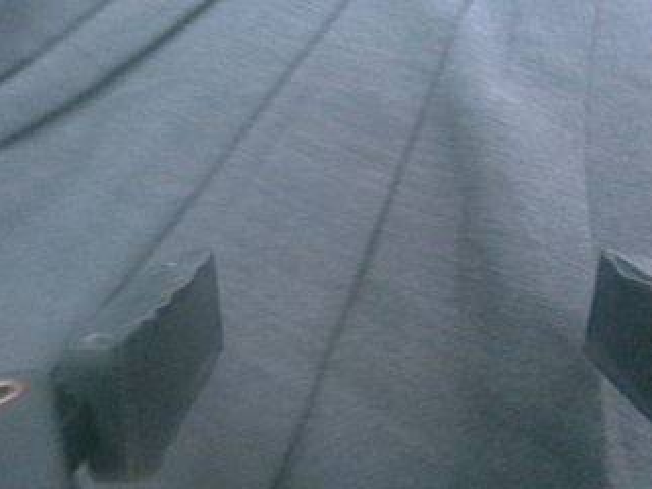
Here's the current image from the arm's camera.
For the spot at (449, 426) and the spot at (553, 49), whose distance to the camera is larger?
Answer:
Farther: the spot at (553, 49)
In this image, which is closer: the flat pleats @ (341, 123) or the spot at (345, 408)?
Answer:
The nearer one is the spot at (345, 408).
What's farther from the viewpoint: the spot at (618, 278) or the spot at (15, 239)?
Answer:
It's the spot at (15, 239).
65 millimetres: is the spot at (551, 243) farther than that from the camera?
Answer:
yes
